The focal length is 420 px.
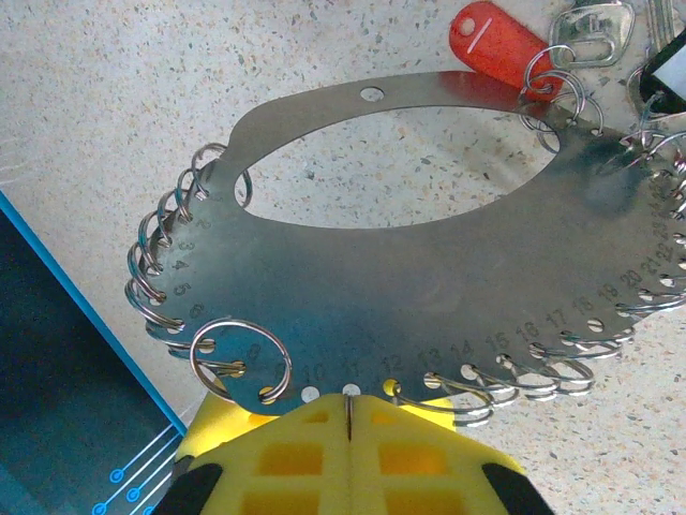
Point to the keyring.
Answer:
[473, 409]

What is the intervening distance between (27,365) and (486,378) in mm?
648

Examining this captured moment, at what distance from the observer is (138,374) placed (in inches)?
24.66

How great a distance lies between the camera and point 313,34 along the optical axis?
7.87 inches

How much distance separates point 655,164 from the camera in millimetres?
149

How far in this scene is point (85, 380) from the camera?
593 millimetres

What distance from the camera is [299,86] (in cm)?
21.8

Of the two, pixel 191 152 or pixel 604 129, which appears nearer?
pixel 604 129

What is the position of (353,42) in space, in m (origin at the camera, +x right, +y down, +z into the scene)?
(0.004, -0.101, 0.192)

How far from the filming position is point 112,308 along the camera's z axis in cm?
51.7

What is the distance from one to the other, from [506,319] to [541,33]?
0.352 feet

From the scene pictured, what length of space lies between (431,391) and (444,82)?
0.428ft

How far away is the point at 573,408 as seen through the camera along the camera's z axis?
8.88 inches

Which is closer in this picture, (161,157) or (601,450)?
(601,450)

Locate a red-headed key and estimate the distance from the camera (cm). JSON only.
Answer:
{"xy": [489, 41], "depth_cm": 16.2}

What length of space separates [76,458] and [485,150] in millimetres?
648

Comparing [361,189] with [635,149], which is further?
[361,189]

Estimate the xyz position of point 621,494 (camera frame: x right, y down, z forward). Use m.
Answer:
(0.158, 0.133, 0.237)

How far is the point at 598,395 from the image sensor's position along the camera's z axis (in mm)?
214
